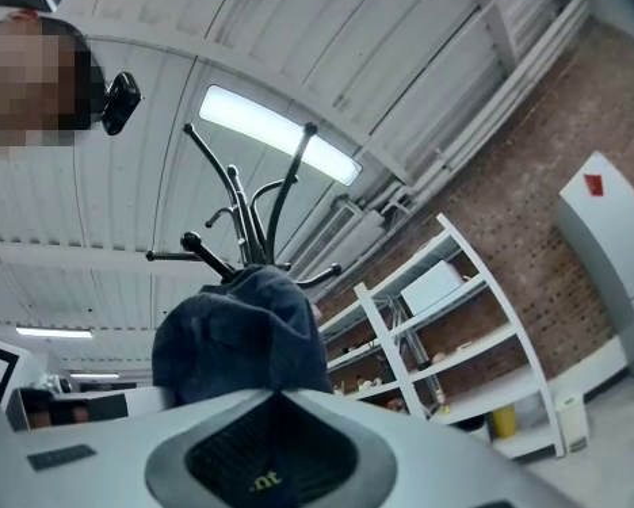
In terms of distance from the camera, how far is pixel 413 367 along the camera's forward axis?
6.255 ft

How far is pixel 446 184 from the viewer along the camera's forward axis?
218.0 cm

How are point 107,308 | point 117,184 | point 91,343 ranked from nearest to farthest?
point 117,184 < point 107,308 < point 91,343

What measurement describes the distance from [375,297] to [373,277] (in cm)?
67.9

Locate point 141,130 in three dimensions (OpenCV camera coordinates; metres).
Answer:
(-1.141, -0.918, 1.022)

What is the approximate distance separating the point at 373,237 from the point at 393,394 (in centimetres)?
184.4

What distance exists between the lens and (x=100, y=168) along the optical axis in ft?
3.288

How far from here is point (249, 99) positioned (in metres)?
0.968

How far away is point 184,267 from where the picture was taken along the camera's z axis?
6.379 feet

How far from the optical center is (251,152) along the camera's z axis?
154.3cm

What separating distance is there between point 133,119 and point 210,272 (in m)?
1.675

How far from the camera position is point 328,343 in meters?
2.919

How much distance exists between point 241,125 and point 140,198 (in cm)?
111.3

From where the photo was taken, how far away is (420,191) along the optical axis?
211.9 centimetres

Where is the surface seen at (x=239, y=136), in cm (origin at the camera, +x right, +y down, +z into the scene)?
(-54.9, -91.2, 140.5)

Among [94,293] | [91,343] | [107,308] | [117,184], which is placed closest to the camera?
[117,184]

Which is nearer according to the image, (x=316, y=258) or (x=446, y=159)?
(x=446, y=159)

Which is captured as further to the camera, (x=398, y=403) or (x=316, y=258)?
(x=316, y=258)

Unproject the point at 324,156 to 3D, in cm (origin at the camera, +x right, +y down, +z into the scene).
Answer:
(6.5, -67.6, 140.3)

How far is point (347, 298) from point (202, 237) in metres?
2.060

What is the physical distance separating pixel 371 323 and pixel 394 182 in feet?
4.888

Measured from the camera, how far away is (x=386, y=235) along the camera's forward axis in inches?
99.05

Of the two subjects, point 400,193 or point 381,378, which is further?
point 400,193
